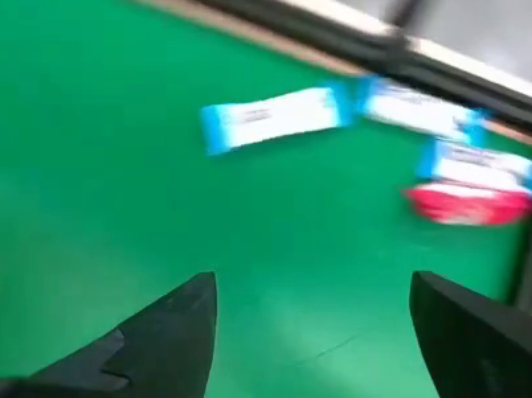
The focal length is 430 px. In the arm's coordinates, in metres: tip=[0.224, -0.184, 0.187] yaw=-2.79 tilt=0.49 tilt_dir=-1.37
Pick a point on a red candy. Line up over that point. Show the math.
Red candy: pixel (450, 202)
Where the gripper would land: (273, 278)
Error right in the picture ≈ 0.126 m
Error up in the picture ≈ 0.054 m
Picture right, in the arm's axes = (cos(yaw), sin(yaw)) = (cos(-2.79), sin(-2.79)) = (-0.939, -0.344)
Picture up, in the arm's axes = (-sin(yaw), cos(yaw)) = (0.344, -0.939)
Move = error right · picture right + error up · picture up = 0.126 · (-0.939, -0.344) + 0.054 · (0.344, -0.939) = (-0.100, -0.094) m
New position = tip + move = (0.224, -0.184) + (-0.100, -0.094) = (0.124, -0.278) m
Length of the move = √((-0.100)² + (-0.094)²) = 0.137 m
Already lined up (within 0.02 m)? 0.137 ≥ 0.02, so no
